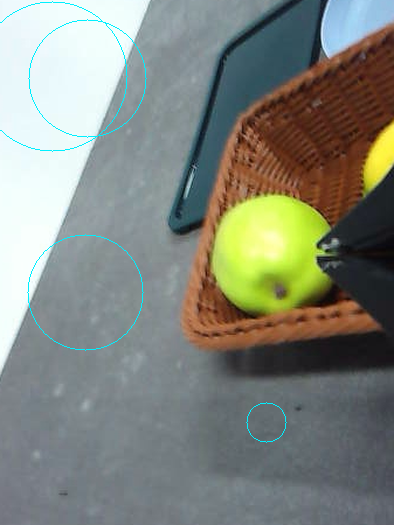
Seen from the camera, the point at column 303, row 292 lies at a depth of 10.8 in.
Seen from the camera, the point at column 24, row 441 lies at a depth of 22.8 in.
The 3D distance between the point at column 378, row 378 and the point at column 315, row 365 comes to 1.8 in.
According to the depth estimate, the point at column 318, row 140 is 14.7 in from the camera.
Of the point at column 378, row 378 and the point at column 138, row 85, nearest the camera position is the point at column 378, row 378.
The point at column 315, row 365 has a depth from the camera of 12.4 in.
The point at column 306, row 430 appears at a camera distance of 11.7 in.
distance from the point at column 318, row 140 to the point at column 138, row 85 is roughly 22.1 in
